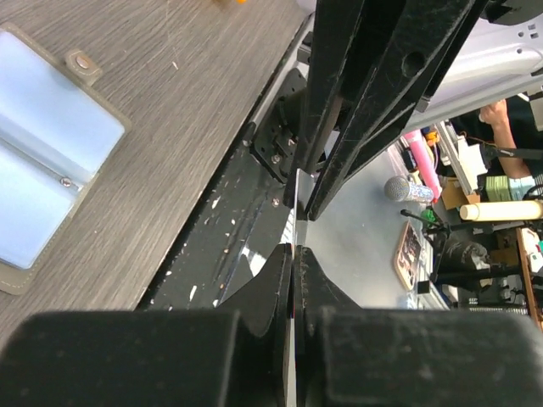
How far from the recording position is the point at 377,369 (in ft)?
0.10

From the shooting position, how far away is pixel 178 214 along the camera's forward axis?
1.113 ft

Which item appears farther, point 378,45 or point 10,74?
point 10,74

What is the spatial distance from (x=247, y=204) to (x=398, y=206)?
466 mm

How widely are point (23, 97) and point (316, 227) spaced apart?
353 millimetres

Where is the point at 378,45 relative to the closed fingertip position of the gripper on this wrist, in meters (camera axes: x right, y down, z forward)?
(0.038, -0.086, 0.003)

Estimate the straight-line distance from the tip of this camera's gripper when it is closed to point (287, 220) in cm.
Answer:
30.4

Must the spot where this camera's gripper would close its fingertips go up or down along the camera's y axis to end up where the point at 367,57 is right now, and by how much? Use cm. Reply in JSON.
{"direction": "up", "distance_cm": 8.2}

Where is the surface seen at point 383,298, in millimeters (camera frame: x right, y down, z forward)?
(192, 163, 612)

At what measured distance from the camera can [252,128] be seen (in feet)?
1.48

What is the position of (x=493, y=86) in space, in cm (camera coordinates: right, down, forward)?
(38.9, -20.5, 61.3)

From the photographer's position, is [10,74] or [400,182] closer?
[10,74]

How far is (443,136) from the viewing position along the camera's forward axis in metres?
1.25

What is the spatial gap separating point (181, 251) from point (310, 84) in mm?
222

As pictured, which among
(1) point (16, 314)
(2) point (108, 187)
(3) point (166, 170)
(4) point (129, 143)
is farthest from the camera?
(3) point (166, 170)

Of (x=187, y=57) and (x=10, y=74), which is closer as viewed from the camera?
(x=10, y=74)

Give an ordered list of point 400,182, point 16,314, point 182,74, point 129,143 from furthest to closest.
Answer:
point 400,182, point 182,74, point 129,143, point 16,314

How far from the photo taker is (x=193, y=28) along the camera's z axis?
41.6 centimetres

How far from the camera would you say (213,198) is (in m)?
0.38

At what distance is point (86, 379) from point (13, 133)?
0.885 feet

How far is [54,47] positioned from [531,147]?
4.795 ft

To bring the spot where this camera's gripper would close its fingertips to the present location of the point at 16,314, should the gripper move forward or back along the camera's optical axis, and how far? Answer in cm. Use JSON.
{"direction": "forward", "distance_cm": 8.3}

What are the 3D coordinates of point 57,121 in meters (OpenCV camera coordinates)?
(-0.150, -0.058, 0.267)

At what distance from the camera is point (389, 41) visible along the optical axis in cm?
14.9

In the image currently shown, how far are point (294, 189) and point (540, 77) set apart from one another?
1.443 feet

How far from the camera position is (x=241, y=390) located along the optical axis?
4.1cm

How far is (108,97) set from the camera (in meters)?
0.31
